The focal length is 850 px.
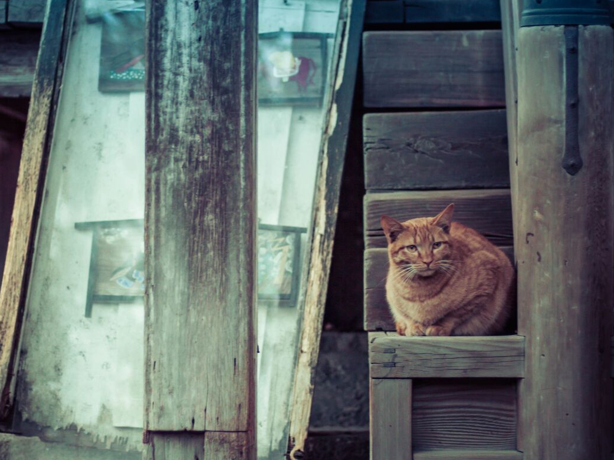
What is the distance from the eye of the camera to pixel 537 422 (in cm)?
297

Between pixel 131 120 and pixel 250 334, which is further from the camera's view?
pixel 131 120

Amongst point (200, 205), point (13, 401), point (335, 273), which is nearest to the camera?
point (200, 205)

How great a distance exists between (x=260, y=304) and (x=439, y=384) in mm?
1194

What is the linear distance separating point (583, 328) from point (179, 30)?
1.71 m

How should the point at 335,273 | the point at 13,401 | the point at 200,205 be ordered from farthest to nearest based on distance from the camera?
1. the point at 335,273
2. the point at 13,401
3. the point at 200,205

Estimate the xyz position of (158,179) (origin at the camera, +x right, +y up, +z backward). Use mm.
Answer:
(-497, 169, -2835)

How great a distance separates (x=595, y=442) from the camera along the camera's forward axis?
2.97 metres

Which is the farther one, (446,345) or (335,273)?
(335,273)

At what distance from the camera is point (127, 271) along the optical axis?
13.5 feet

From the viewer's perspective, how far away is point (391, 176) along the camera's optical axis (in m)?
3.54

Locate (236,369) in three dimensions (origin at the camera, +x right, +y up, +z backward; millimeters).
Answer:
(-233, -459, -2781)

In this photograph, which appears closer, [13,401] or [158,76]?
[158,76]

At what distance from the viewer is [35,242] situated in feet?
13.2

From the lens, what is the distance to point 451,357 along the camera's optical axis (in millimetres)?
3039

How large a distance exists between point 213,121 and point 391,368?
108 centimetres

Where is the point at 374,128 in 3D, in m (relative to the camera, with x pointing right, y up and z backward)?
(0.28, 0.42, -3.57)

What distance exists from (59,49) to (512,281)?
2.41 metres

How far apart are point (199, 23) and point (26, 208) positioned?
1.59 m

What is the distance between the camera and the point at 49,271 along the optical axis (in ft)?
13.4

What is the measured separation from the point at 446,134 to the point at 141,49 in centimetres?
163

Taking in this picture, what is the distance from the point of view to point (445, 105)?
150 inches

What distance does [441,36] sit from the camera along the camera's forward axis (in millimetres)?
3867
